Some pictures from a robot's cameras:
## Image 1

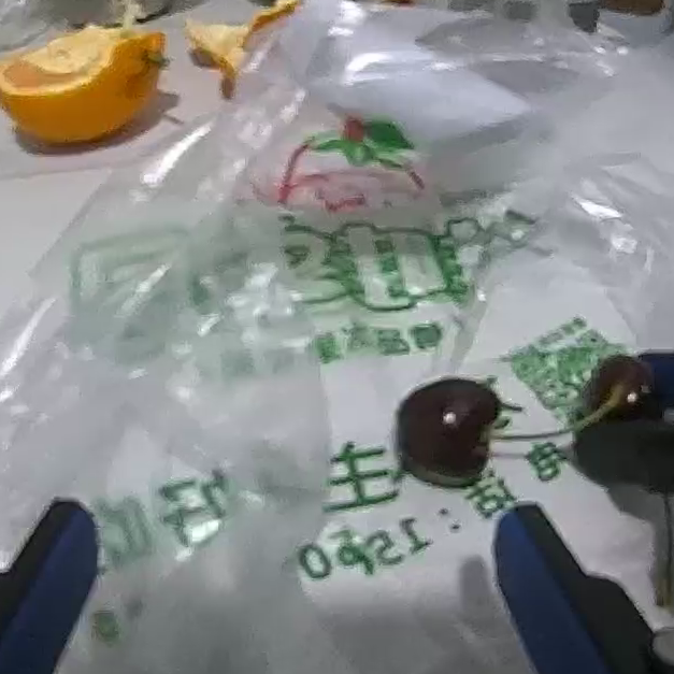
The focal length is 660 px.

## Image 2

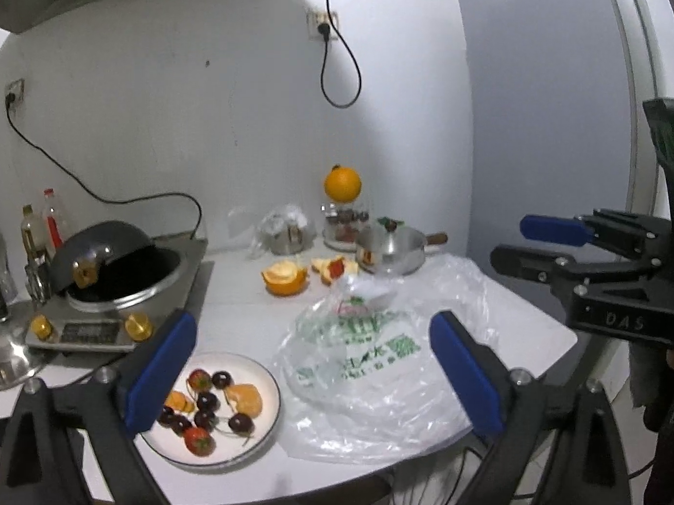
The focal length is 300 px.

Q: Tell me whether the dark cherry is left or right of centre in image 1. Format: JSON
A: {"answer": "right"}
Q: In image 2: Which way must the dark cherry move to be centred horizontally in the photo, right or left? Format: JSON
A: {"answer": "right"}
